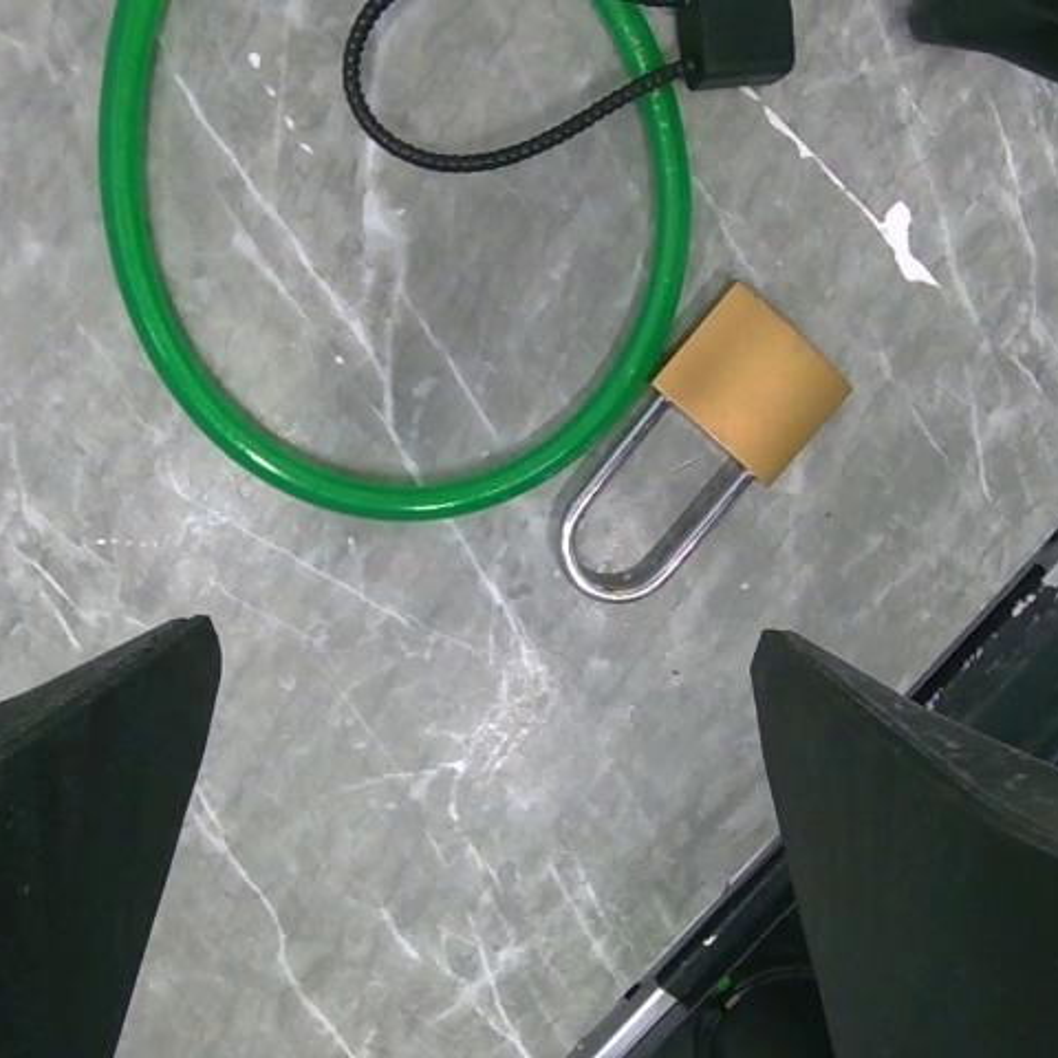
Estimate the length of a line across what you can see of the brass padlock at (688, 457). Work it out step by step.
True size ≈ 11.2 cm
Edges: (578, 585), (796, 333)
Apparent size = √((796 - 578)² + (585 - 333)²) = 333 px
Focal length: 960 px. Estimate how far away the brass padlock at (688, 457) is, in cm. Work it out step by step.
Distance = focal length · true size / apparent size = 960 · 11.2 / 333 = 32.3 cm
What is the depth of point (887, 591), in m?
0.359
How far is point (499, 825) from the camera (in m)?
0.361
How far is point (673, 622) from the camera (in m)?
0.352
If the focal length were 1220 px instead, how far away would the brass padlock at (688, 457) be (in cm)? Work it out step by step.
Distance = focal length · true size / apparent size = 1220 · 11.2 / 333 = 41.0 cm
